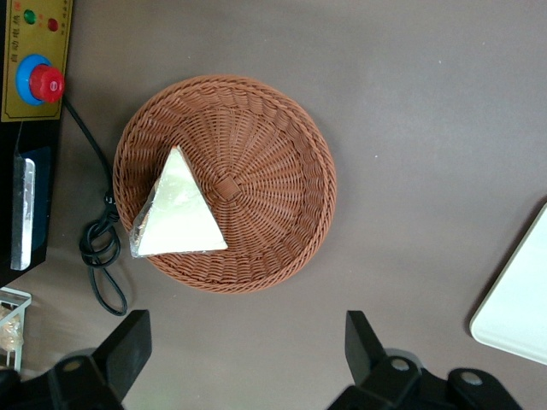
Lining my fingers up with the basket at (x=274, y=174) takes a sideways move of 12 mm right.
The vertical component of the basket at (x=274, y=174)'s offset from the gripper axis, in the wrist image, is 50 mm up.
Projected onto the approach axis, the distance from the fingertips to the sandwich at (x=178, y=212) comes to 258 mm.
Relative to the jaws, the side-to-side position of the yellow control box at (x=34, y=55) is 264 mm left.
